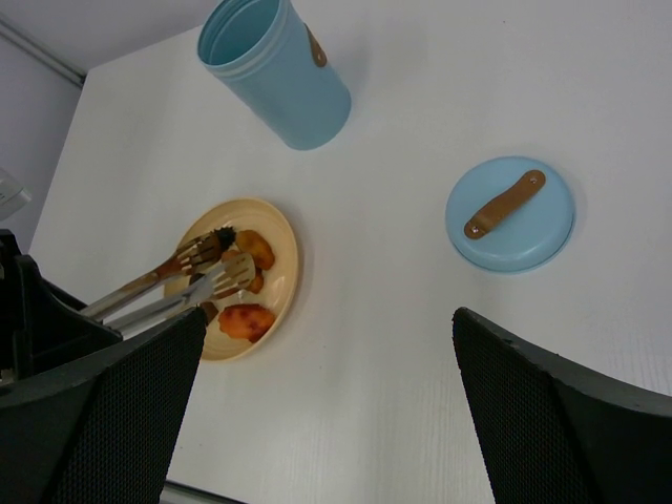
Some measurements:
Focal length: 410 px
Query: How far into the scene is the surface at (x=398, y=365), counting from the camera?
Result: ~38.3 cm
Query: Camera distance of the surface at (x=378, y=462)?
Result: ~36.4 cm
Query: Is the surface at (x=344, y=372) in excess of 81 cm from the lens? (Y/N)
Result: N
